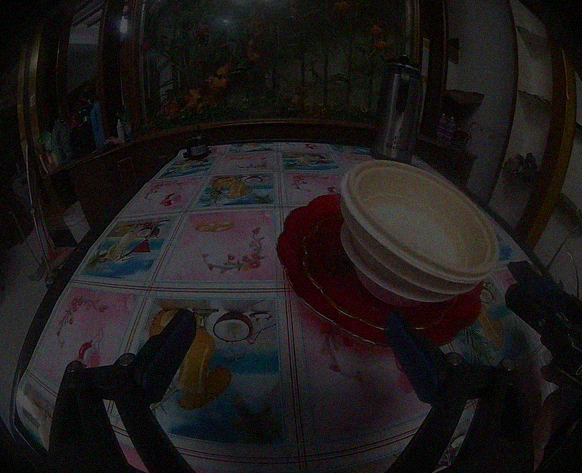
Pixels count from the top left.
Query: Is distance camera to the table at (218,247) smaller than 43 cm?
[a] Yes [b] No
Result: a
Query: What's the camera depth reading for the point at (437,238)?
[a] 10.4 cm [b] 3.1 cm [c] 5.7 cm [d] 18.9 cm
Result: d
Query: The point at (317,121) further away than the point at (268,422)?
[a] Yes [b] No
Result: a
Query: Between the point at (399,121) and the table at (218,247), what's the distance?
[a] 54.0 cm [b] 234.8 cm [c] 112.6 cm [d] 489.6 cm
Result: a
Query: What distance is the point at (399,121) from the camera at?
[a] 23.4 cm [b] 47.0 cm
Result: b
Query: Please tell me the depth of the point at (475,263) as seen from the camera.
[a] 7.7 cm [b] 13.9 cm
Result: b
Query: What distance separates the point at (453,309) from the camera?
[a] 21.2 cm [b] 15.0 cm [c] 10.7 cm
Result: b
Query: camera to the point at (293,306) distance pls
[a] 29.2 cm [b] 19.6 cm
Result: b
